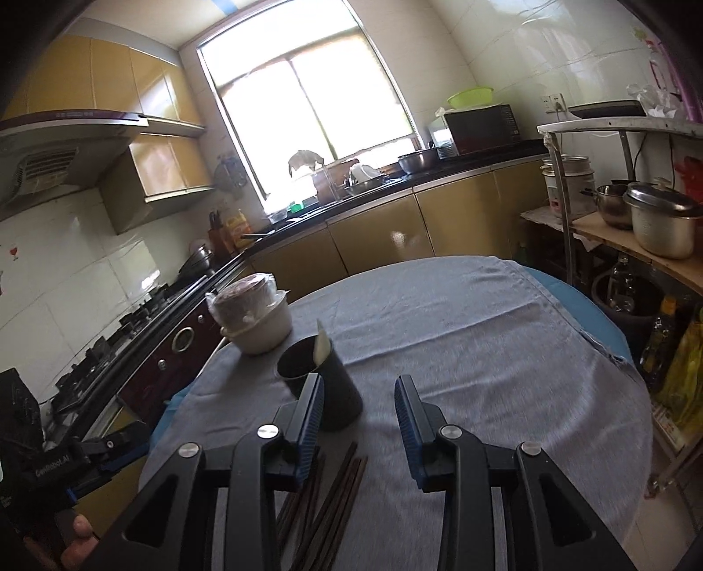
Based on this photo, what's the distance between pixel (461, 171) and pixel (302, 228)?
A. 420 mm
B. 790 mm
B.

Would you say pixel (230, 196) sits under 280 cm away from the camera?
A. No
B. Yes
B.

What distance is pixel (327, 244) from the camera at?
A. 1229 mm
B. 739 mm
A.

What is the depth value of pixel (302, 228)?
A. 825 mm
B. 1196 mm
B.

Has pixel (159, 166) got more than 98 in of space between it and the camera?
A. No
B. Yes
A.

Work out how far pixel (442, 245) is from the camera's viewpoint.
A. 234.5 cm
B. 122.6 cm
B.

